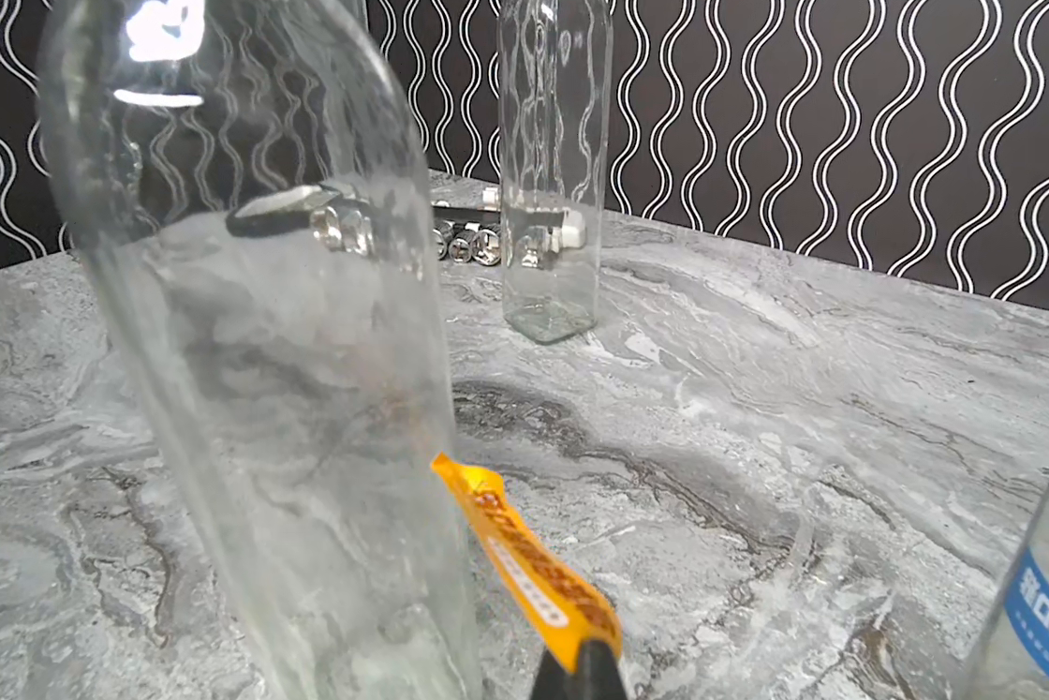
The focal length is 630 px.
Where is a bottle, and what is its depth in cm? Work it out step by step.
Pixel: (554, 37)
Opposite edges: (500, 69), (608, 69)
Span in pixels = 608 - 500 = 108 px
Actual span ≈ 6.2 cm
Distance = focal length · actual span / span in pixels = 630 · 6.2 / 108 = 36.2 cm
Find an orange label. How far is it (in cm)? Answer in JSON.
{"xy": [567, 607], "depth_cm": 10.1}
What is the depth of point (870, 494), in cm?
31.1
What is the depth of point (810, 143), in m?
0.578
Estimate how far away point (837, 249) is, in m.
0.597
